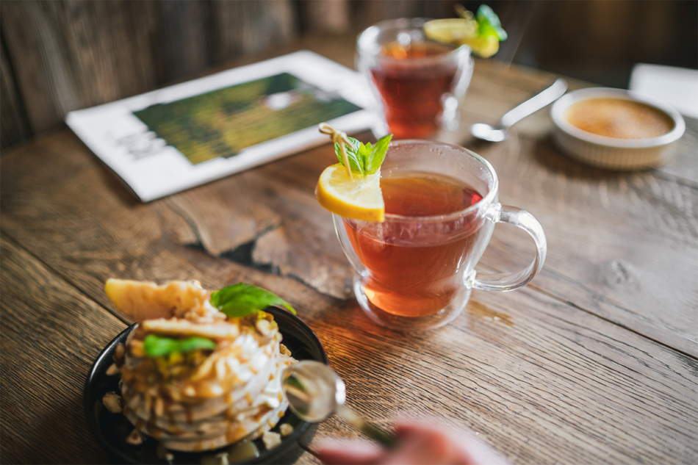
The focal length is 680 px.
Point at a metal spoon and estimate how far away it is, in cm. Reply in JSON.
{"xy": [324, 398], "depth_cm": 33.9}
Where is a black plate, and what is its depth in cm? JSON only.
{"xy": [148, 450], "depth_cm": 34.5}
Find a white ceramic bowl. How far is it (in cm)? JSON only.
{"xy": [613, 145], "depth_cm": 56.9}
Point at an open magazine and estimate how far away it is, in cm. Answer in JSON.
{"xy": [222, 121], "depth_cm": 66.6}
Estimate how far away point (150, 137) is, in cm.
63.7
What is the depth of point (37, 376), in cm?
40.3
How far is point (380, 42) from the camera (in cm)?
67.1
